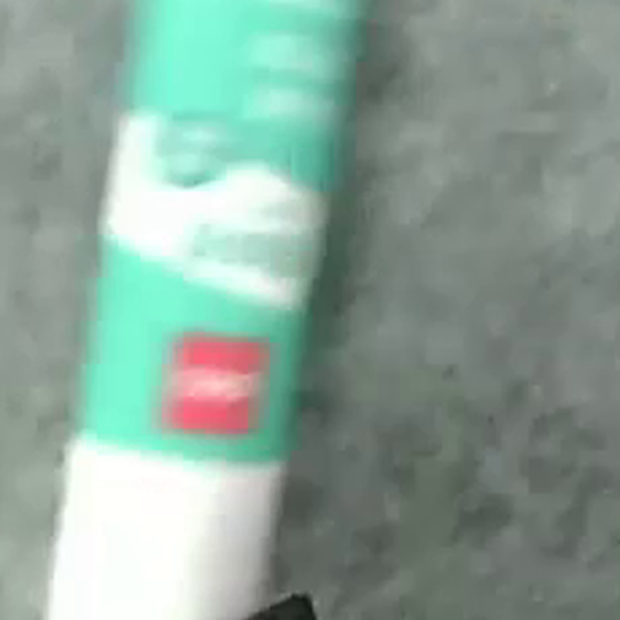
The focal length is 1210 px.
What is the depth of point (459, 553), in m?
0.135
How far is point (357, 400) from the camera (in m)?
0.132
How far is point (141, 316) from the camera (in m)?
0.119
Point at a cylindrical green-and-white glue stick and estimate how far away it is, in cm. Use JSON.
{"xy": [214, 238], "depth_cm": 11.7}
